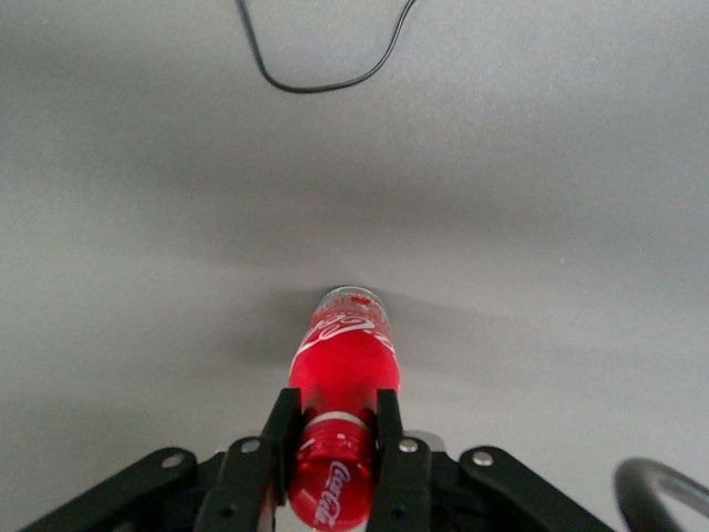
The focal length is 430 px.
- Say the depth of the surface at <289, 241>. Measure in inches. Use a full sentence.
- From the lens, the surface at <289, 241> is about 11.7 inches away.
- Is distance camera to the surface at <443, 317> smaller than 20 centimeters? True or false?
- False
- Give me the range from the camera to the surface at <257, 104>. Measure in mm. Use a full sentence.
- The surface at <257, 104> is at a depth of 281 millimeters.
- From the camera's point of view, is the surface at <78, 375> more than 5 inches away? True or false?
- True
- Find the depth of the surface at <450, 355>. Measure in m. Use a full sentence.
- The distance between the lens and the surface at <450, 355> is 0.312 meters.
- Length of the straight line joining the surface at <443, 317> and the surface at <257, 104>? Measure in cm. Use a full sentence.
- distance from the surface at <443, 317> to the surface at <257, 104> is roughly 19.4 centimeters
